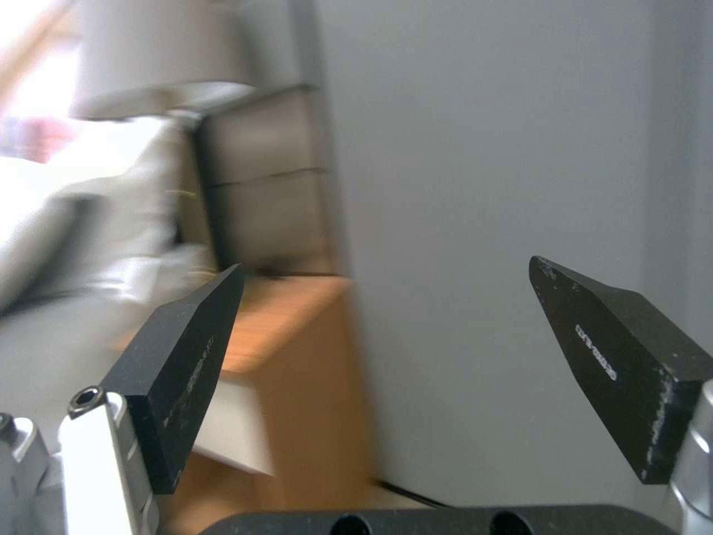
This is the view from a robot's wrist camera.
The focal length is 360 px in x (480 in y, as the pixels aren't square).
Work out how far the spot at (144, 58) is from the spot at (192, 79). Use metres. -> roughly 0.064 metres
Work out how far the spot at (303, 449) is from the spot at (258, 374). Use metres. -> roughly 0.167 metres
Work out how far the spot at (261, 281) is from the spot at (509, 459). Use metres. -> roughly 0.574 metres
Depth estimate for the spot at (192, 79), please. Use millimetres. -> roughly 541 millimetres
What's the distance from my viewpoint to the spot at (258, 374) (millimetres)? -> roughly 573 millimetres
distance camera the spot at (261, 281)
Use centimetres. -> roughly 80.5 centimetres
